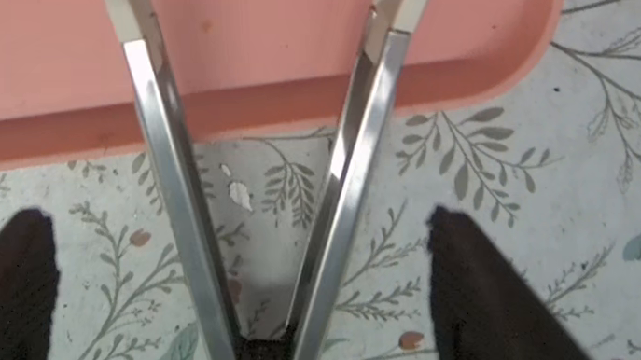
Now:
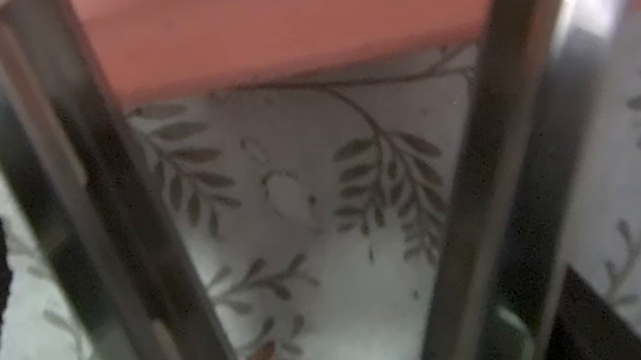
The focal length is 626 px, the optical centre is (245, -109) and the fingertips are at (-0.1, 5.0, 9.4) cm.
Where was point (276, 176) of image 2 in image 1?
[235, 182]
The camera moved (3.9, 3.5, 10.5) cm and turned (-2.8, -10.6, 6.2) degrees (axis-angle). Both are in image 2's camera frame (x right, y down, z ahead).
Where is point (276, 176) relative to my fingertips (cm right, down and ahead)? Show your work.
In image 1: (235, 182)
Lens distortion: small
Corrected for the turn = (235, 182) rotated by (2.8, 10.6, -6.2) degrees = (381, 144)
Parallax in x = 381 − 276 = 105 px
Pixels from centre = 381 − 245 = 136 px
Depth = (focal length × move right − pixels from centre × move ahead) / parallax = (626 × 3.9 − 136 × 10.5) / 105 = (2441.4 − 1428) / 105 = 1013.4 / 105 = 9.7 cm
Right of the camera ≈ 0.5 cm
Down from the camera ≈ 4.1 cm
From the fingertips = (right, down, depth) − fingertips = (0.5, 4.1, 9.7) − (-0.1, 5.0, 9.4) = (0.6, -0.9, 0.3) cm
Between the fingers? maybe
